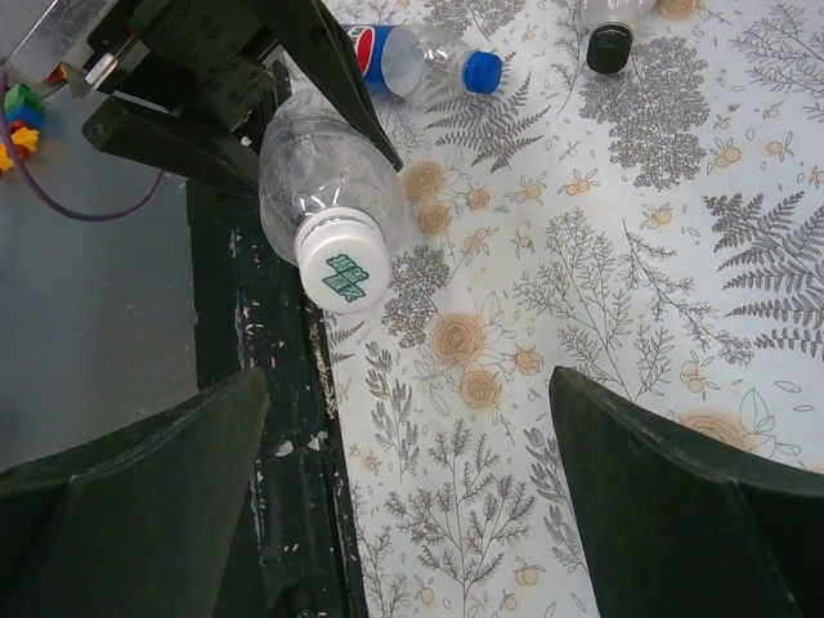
Question: Are you pointing at the white cap at (341,251) closely enough that the miss is under 1 centimetre? Answer yes or no.
Answer: no

Question: How far in the gripper's pointing direction does the blue cap at (484,67) lie beyond the fingertips (centimeters)? A rough figure will do. Don't use digits.
Answer: thirty-two centimetres

Question: Along the approach axis, how far is the bottle cap at (610,41) ahead of the jaws (centimeters)? A rough figure will do. Don't use digits.
Answer: thirty centimetres

Question: From the tips of the fingers, how far is it to the blue-labelled bottle at (421,63) (centimeters)? A rough figure will do. Don't use digits.
Answer: thirty-six centimetres

Question: How far across, left or right, is the bottle cap at (610,41) from the jaws (centimeters)? A rough figure will do. Don't use digits.
Answer: right: fourteen centimetres

Question: In which direction and by how much should the end effector translate sideways to align with the blue cap at (484,67) (centimeters)? A rough figure will do. Don't use digits.
Answer: right: six centimetres

